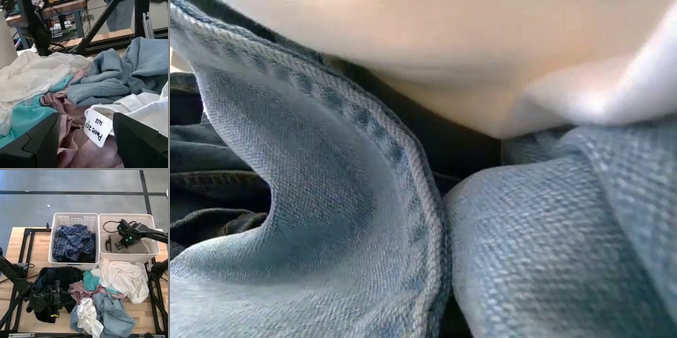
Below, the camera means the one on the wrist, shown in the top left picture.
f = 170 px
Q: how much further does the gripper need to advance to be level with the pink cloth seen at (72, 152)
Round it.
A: That'd be 7 cm.
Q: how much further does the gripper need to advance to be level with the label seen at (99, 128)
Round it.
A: That'd be 7 cm.
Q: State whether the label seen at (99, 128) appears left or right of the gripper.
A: Looks like right.
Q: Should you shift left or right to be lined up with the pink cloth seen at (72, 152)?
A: The pink cloth seen at (72, 152)? left.
